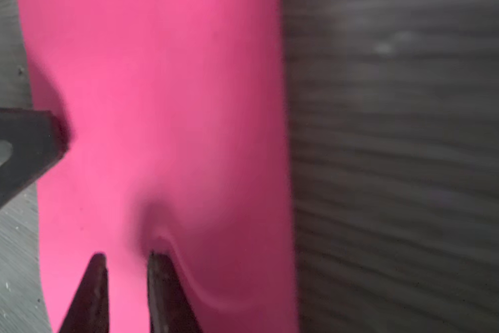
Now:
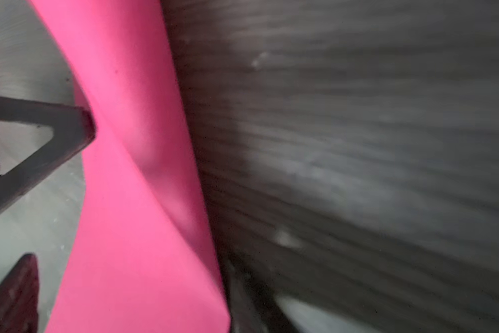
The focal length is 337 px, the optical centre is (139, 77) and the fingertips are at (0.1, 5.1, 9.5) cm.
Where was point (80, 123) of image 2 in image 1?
[50, 133]
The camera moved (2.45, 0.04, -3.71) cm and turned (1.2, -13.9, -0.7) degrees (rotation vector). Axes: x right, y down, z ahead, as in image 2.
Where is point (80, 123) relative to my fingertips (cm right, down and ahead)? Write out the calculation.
Match in image 1: (50, 133)
Lens distortion: small
Without the rotation = (50, 133) rotated by (-1.2, 13.9, 0.7) degrees = (133, 138)
Shift in x = 133 - 80 = 53 px
Pixels from centre = 133 - 139 = -6 px
Depth = (focal length · move right - pixels from centre · move ahead) / shift = (337 · 2.45 - (-6) · (-3.71)) / 53 = (825.65 - 22.26) / 53 = 803.39 / 53 = 15.2 cm
Right of the camera ≈ -2.6 cm
Down from the camera ≈ 1.9 cm
Offset = (right, down, depth) - fingertips = (-2.6, 1.9, 15.2) - (0.1, 5.1, 9.5) = (-2.7, -3.2, 5.7) cm
Is that point where the fingertips would close? no
